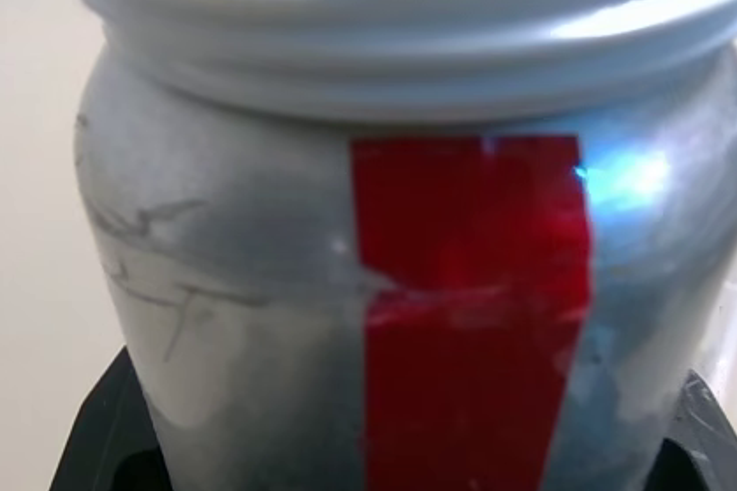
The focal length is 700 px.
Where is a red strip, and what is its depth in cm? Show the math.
Pixel: (472, 222)
Opposite edges: (364, 335), (579, 330)
Size in the image = sqrt((579 - 364)^2 + (335 - 330)^2) = 215 px
True size ≈ 1.8 cm
Distance from the camera = focal length * true size / size in the image = 700 * 1.8 / 215 = 5.9 cm
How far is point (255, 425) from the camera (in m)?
0.065
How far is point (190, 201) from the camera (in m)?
0.057
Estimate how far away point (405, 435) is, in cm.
6.2
